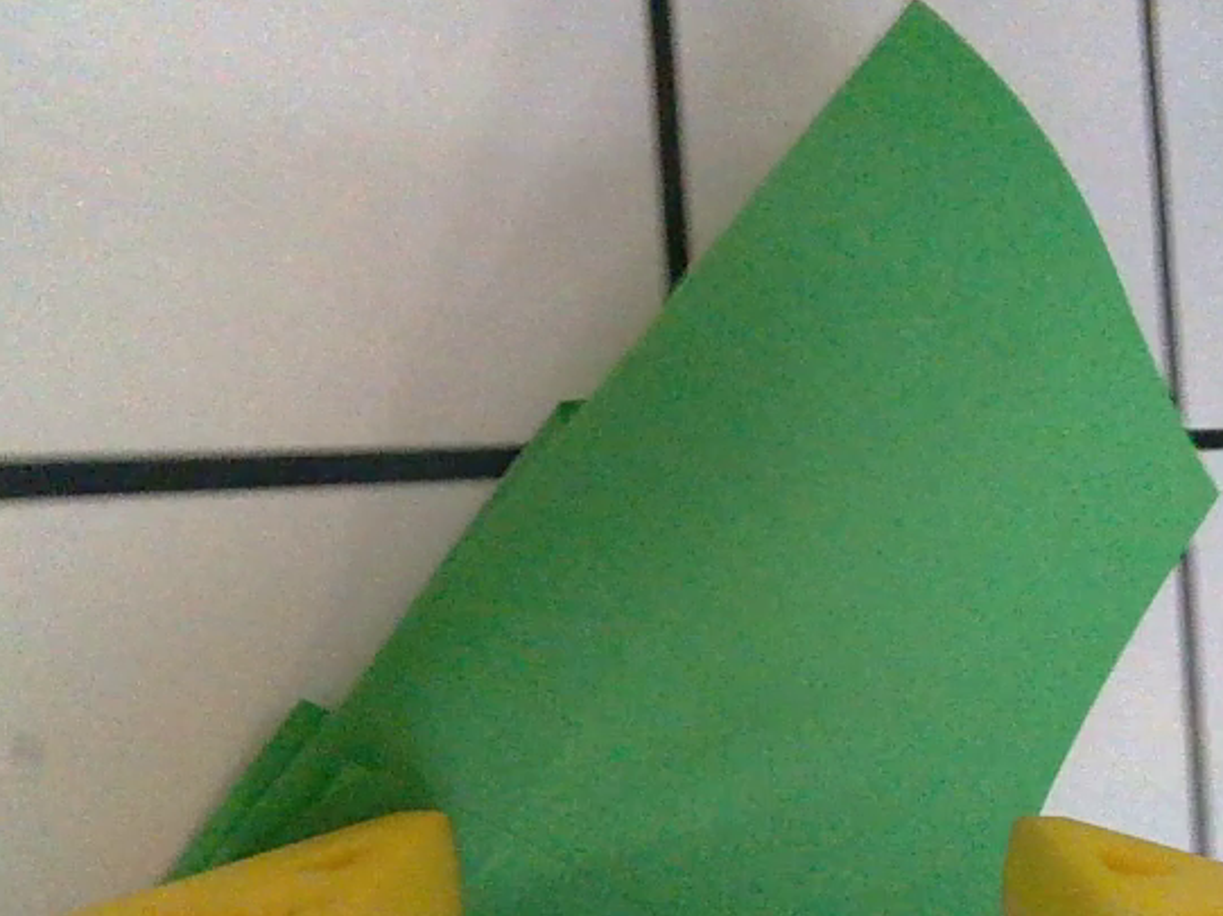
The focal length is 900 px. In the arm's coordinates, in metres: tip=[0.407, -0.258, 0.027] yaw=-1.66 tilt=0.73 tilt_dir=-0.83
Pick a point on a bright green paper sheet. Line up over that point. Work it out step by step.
Bright green paper sheet: at (735, 686)
Where the gripper would land: (660, 824)
Offset right in the image ~ 0.011 m
Offset up in the image ~ 0.016 m
Image right, in the arm's axes = (cos(yaw), sin(yaw)) = (cos(-1.66), sin(-1.66)) = (-0.089, -0.996)
Image up, in the arm's axes = (-sin(yaw), cos(yaw)) = (0.996, -0.089)
Move = offset right * image right + offset up * image up = 0.011 * (-0.089, -0.996) + 0.016 * (0.996, -0.089) = (0.015, -0.012) m
Goal = tip + move = (0.407, -0.258) + (0.015, -0.012) = (0.422, -0.270) m
Length of the move = sqrt(0.015**2 + (-0.012)**2) = 0.019 m
Lined up already (within 0.02 m)? 0.019 < 0.02, so yes
